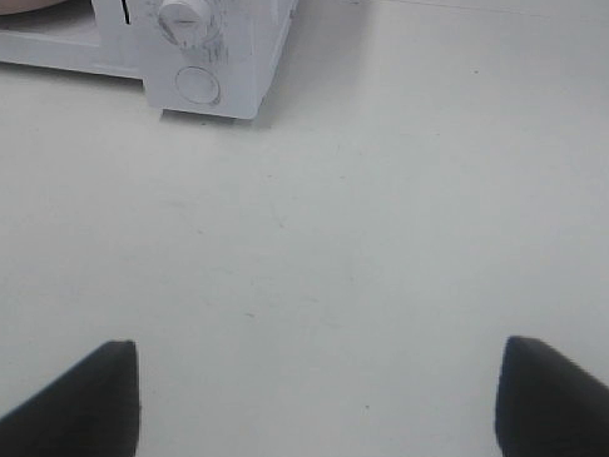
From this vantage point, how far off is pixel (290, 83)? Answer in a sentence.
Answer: Along the camera's viewing axis, pixel (290, 83) is 58.1 cm out.
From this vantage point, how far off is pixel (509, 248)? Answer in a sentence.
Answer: Along the camera's viewing axis, pixel (509, 248) is 45.7 cm out.
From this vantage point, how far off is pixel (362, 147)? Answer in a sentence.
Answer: Along the camera's viewing axis, pixel (362, 147) is 52.5 cm out.
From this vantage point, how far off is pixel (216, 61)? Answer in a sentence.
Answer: Along the camera's viewing axis, pixel (216, 61) is 48.3 cm out.
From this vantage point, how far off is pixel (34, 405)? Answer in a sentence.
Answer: Along the camera's viewing axis, pixel (34, 405) is 9.2 cm out.
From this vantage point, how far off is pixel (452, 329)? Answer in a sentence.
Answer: Along the camera's viewing axis, pixel (452, 329) is 41.2 cm out.
